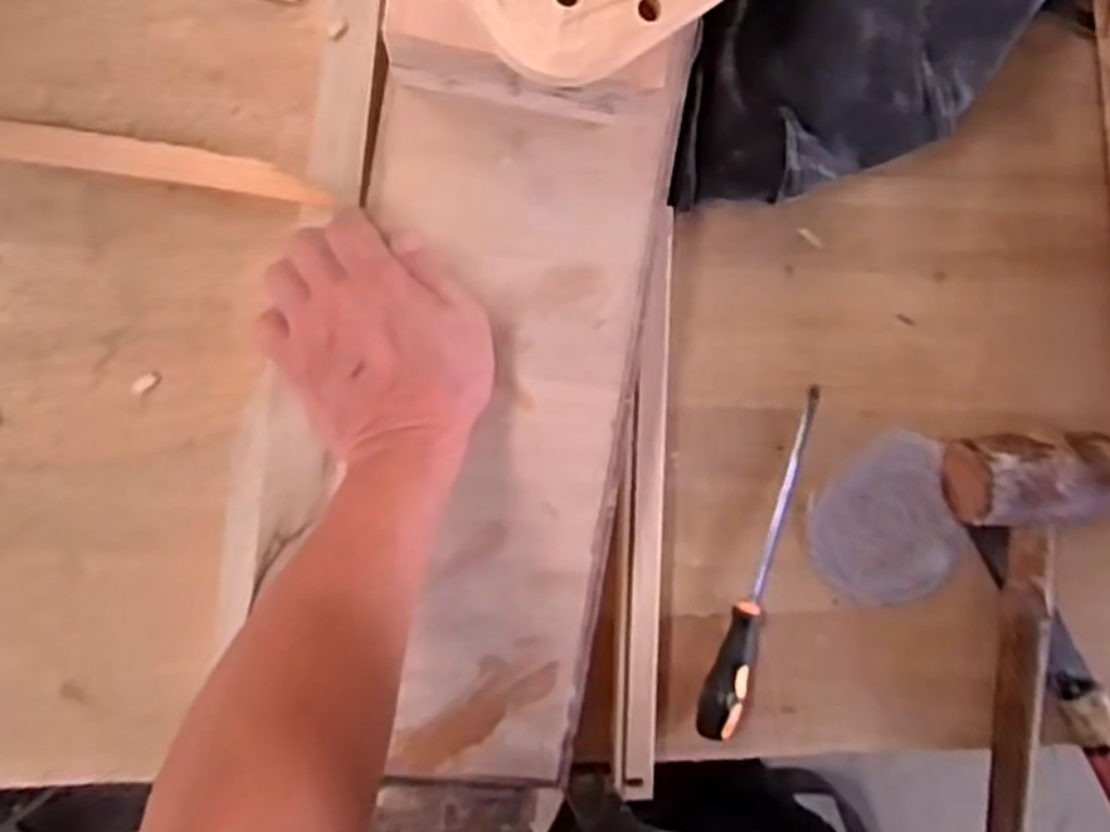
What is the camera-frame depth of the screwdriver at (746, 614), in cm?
61.9
